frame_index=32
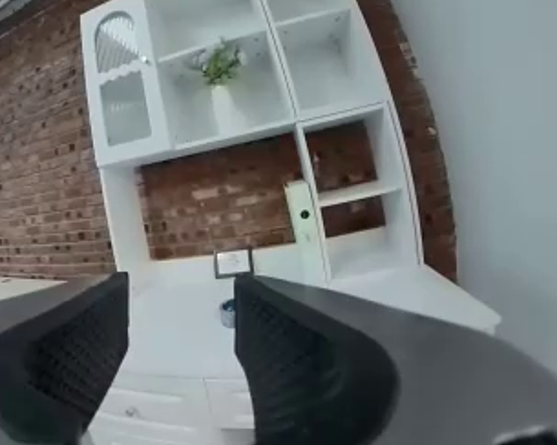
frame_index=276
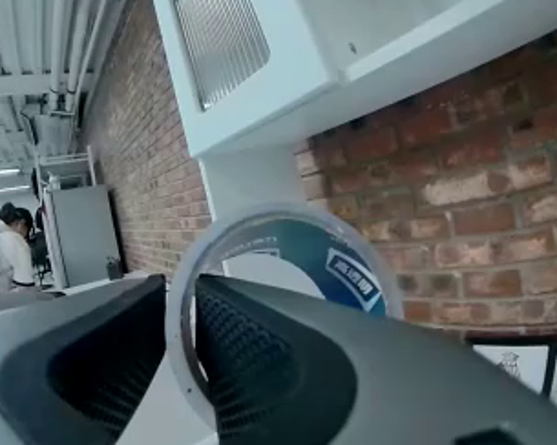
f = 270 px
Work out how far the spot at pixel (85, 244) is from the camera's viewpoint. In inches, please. 77.2
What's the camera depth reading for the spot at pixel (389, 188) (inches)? 23.2
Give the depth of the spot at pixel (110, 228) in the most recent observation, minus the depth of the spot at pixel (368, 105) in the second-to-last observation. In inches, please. 51.8
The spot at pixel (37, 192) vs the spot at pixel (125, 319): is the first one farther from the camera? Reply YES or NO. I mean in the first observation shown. YES.
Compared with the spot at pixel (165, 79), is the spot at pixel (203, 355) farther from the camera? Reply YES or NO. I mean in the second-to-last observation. NO.
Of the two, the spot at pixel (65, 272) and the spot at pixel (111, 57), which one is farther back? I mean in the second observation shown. spot at pixel (65, 272)
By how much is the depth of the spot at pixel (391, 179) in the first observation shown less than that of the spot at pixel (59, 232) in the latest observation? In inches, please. 33.6
